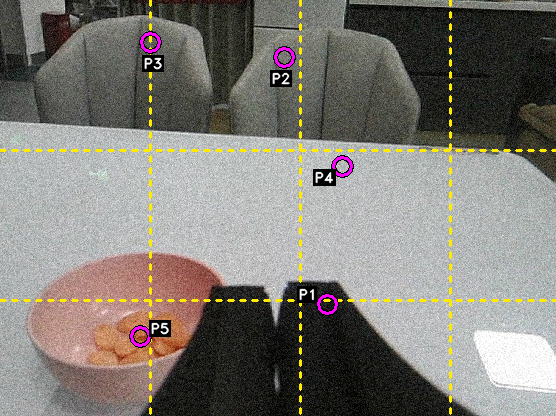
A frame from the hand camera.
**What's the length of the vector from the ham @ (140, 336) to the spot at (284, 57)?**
0.98m

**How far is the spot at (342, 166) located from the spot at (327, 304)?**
0.68m

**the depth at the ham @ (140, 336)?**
0.39m

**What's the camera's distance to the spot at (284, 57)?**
1.24m

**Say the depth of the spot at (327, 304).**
0.11m

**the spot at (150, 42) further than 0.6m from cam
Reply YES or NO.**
YES

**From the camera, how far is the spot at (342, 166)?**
0.78m

